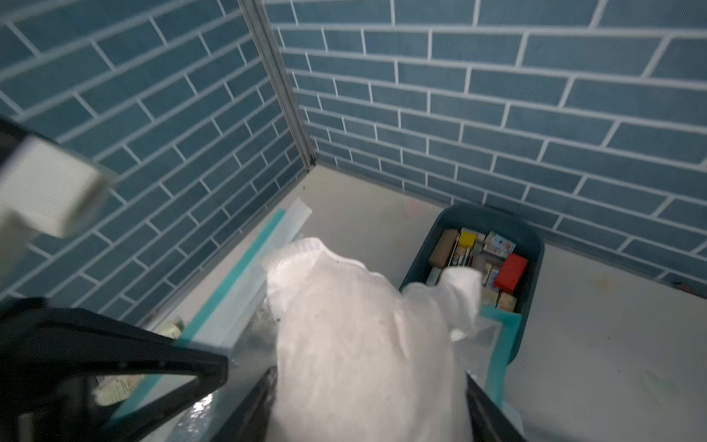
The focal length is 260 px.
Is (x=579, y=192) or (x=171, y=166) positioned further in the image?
(x=171, y=166)

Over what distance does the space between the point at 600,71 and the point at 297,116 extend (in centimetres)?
61.3

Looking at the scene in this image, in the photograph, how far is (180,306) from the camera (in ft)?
1.89

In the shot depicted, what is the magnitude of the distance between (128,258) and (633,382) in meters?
0.85

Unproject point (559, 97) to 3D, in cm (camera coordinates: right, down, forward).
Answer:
(27.1, -15.1, 33.8)

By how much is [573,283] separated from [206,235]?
0.76m

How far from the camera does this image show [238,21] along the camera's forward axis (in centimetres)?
54.7

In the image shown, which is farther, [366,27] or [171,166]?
[171,166]

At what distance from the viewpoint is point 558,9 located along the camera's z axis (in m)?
0.29

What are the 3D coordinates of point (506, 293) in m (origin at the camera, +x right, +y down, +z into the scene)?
(0.244, 0.108, 0.405)

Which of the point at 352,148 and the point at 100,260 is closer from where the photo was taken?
the point at 100,260

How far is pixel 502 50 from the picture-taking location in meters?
0.34

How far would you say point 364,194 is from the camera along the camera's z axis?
0.64m

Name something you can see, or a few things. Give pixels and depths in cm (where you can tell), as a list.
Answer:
- small dark blue bin (487, 220): 46.6 cm
- red box (511, 273): 41.0 cm
- ice pack (363, 339)

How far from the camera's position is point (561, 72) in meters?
0.32

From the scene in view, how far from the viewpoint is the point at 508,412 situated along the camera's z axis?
12.92 inches

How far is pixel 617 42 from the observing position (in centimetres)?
27.6

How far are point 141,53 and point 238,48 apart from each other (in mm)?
181
